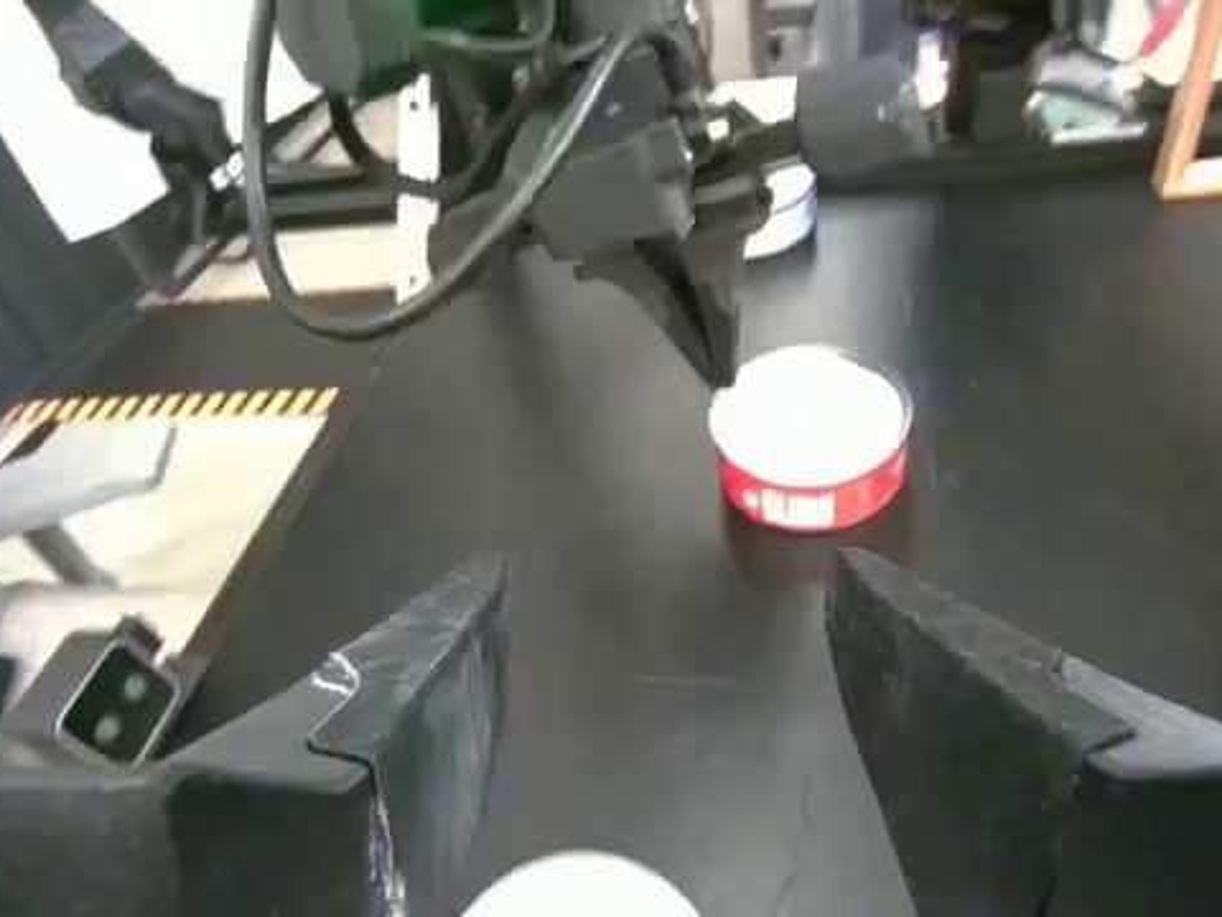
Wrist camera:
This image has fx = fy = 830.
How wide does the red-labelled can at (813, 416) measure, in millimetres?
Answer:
Approx. 78 millimetres
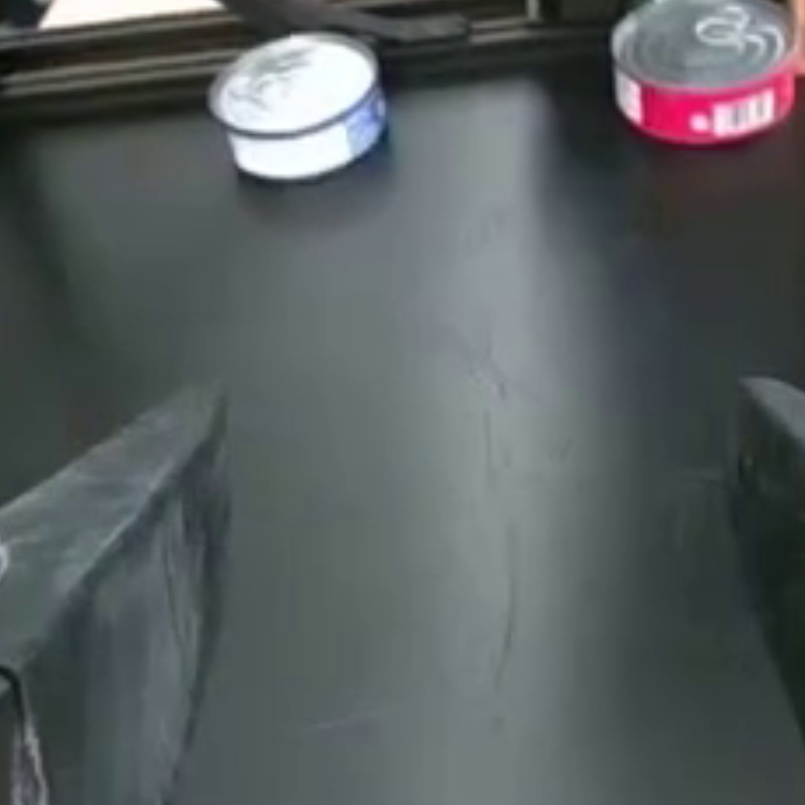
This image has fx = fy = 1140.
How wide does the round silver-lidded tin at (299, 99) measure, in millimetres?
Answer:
Approx. 78 millimetres
